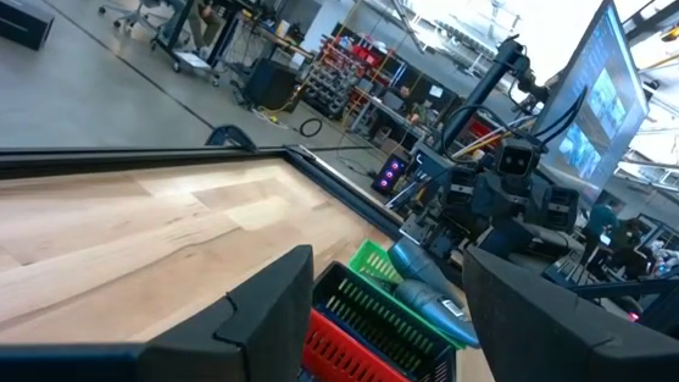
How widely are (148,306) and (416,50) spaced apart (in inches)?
186.67

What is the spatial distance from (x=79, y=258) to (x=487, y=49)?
476.9 centimetres

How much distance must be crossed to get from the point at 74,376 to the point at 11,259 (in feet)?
1.16

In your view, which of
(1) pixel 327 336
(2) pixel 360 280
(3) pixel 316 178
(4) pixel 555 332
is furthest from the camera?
(3) pixel 316 178

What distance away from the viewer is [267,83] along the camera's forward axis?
399.0 centimetres

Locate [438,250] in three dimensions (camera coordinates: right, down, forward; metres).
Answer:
(0.189, 0.114, 0.748)

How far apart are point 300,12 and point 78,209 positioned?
4705mm

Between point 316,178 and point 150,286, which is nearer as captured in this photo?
point 150,286

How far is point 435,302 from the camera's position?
459mm

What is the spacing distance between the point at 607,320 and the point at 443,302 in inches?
16.70

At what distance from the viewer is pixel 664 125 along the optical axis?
3784 millimetres

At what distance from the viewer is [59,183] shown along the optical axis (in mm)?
400

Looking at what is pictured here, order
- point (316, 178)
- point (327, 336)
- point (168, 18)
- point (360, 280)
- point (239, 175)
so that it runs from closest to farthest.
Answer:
point (327, 336) < point (360, 280) < point (239, 175) < point (316, 178) < point (168, 18)

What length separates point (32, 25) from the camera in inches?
106.47

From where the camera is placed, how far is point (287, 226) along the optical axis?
0.57m

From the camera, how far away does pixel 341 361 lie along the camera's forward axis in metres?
0.33

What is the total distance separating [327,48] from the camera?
461.0 centimetres

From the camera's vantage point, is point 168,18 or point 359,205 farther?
point 168,18

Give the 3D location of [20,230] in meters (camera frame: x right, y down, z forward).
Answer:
(-0.262, 0.032, 0.330)

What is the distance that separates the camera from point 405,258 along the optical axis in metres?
0.51

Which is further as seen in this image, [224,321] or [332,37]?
[332,37]

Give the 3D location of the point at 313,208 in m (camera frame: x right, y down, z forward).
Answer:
(-0.044, 0.030, 0.689)

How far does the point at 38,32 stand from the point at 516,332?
354.7cm
